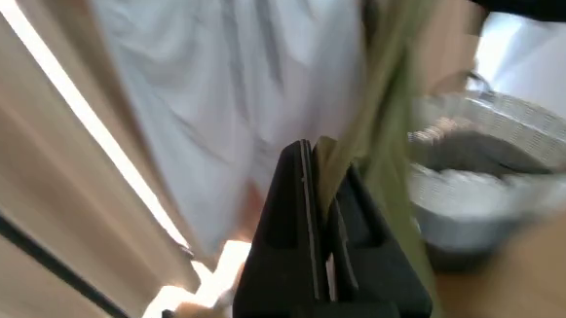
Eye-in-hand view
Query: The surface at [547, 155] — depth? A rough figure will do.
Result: 838 mm
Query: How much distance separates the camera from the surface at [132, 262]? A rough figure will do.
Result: 925 mm
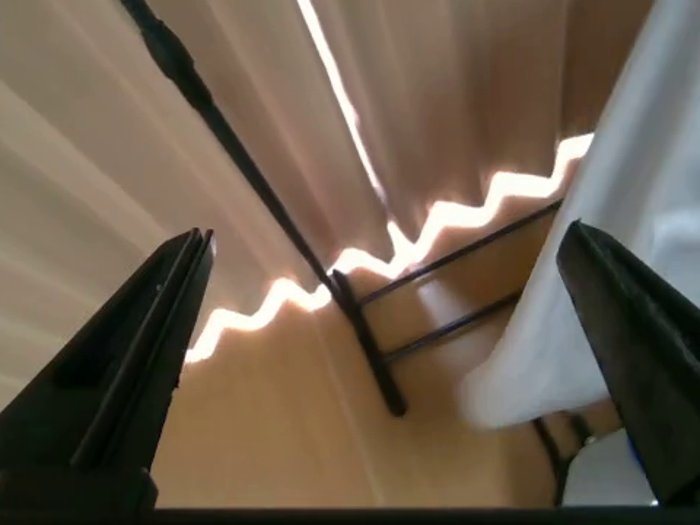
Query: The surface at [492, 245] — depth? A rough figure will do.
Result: 1163 mm
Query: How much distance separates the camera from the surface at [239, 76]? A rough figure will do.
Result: 745 mm
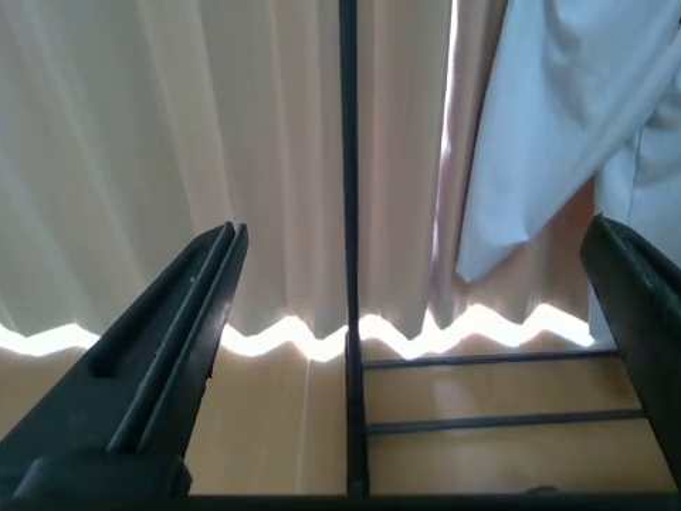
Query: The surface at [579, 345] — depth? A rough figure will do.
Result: 1031 mm
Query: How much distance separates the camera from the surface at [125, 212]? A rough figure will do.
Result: 929 mm
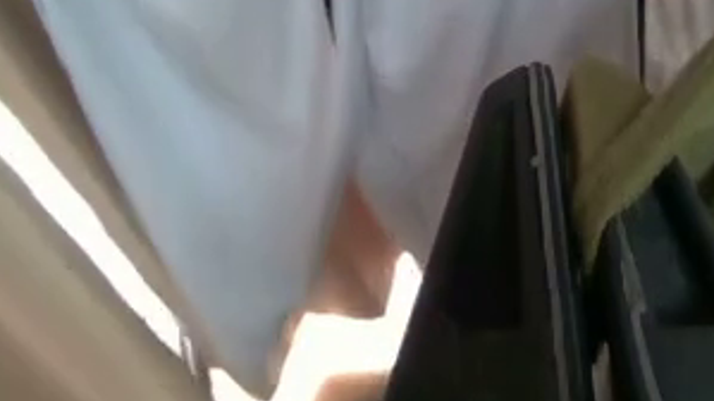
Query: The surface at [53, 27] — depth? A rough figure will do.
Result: 633 mm
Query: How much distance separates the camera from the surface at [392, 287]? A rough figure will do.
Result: 1119 mm
